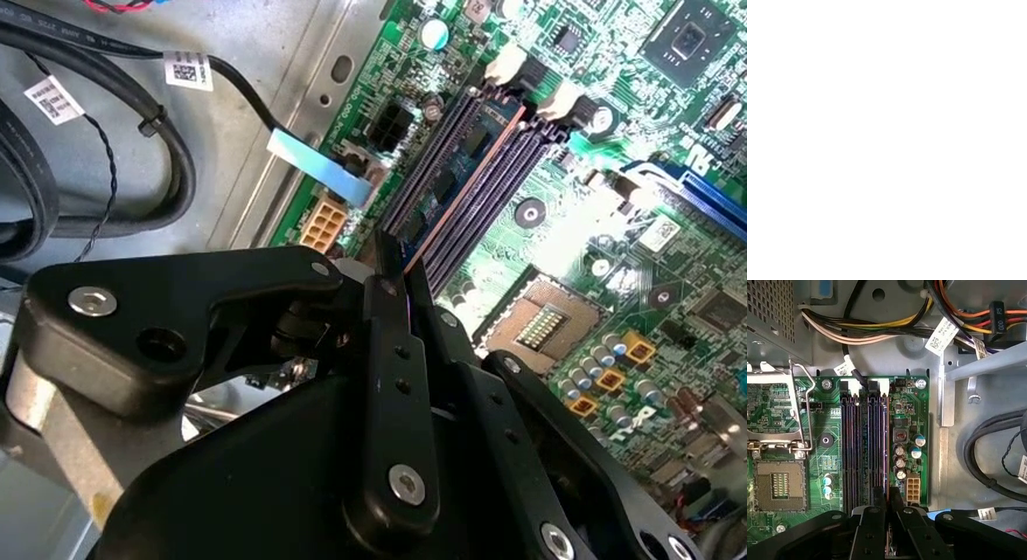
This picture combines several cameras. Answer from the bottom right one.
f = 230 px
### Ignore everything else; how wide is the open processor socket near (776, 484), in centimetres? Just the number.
4

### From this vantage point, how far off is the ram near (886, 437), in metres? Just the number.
0.17

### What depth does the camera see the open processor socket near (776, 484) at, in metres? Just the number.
0.18

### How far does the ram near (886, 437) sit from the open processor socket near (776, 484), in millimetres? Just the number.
96

